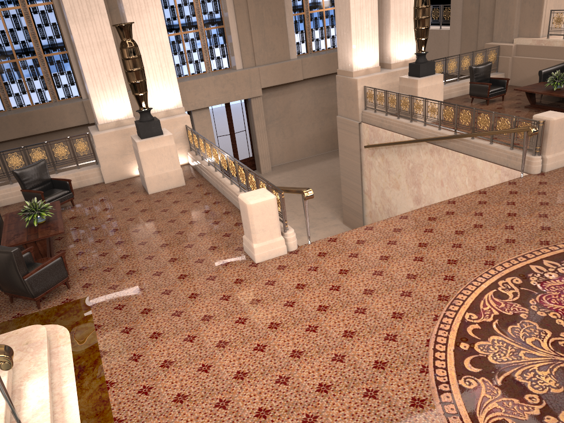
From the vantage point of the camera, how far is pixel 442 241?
6.37m

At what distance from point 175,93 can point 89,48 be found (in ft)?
5.78

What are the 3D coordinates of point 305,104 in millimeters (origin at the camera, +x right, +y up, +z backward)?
(883, 3962, -19663)

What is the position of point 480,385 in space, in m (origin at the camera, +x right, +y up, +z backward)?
(1.63, -1.42, -4.03)

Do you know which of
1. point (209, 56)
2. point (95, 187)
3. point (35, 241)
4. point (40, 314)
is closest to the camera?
point (40, 314)

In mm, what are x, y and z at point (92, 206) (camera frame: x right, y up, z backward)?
(-3411, 93, -9184)

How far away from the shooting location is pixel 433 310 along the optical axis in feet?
16.5

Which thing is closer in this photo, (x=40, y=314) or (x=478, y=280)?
(x=478, y=280)

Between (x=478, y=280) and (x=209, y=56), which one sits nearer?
(x=478, y=280)

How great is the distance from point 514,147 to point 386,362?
6329mm

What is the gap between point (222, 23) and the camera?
17882 millimetres

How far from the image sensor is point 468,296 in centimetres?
522

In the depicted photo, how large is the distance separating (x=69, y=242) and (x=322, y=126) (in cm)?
1388

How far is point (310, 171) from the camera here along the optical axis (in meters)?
18.8

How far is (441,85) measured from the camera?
11307 mm

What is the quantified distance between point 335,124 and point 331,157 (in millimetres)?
1348

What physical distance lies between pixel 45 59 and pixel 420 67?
37.2 ft

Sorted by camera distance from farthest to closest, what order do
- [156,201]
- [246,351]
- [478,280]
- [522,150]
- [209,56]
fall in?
1. [209,56]
2. [156,201]
3. [522,150]
4. [478,280]
5. [246,351]

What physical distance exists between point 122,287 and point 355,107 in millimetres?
7859

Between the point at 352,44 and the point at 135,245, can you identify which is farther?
the point at 352,44

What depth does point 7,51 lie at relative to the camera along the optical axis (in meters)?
15.6

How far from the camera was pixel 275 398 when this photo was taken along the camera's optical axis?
4.15 m

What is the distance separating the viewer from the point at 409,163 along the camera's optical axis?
10891 mm
